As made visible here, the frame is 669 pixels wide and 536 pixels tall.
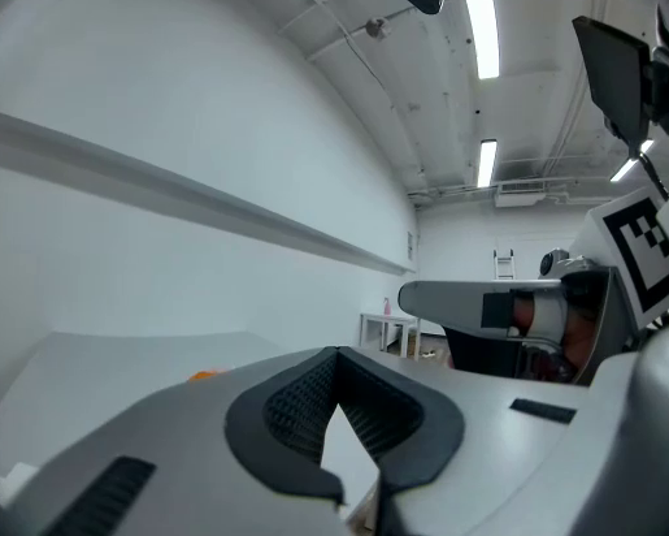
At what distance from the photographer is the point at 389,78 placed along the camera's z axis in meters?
1.53

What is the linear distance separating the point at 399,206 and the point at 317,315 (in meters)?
2.33

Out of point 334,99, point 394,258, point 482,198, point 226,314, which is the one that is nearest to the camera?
point 226,314

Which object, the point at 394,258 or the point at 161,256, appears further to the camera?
the point at 394,258

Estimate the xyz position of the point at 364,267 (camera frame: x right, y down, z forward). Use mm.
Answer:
(354, -6, 2292)

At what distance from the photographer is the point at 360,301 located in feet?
7.30

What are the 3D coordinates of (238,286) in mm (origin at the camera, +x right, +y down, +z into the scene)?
(-565, 116, 1084)

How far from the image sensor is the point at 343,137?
168.9 cm

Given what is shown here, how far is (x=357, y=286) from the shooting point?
2183 millimetres

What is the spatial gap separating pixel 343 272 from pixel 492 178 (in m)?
3.51

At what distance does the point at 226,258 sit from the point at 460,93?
289.3cm

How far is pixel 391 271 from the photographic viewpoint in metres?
3.02

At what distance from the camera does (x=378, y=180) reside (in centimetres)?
235.7

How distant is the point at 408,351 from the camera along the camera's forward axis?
107.33 inches

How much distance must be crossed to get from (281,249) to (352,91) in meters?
1.84

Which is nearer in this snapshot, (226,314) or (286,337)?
(226,314)

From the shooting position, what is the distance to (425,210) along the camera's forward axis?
3.96 m

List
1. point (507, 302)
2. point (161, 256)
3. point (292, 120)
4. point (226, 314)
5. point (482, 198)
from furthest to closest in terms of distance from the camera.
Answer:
point (482, 198)
point (292, 120)
point (226, 314)
point (161, 256)
point (507, 302)

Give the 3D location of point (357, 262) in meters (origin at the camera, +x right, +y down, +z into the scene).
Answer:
(0.262, -0.064, 2.174)

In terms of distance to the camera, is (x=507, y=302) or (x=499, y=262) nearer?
(x=507, y=302)

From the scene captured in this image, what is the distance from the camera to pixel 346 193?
1.72 m

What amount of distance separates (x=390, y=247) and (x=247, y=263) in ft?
6.56
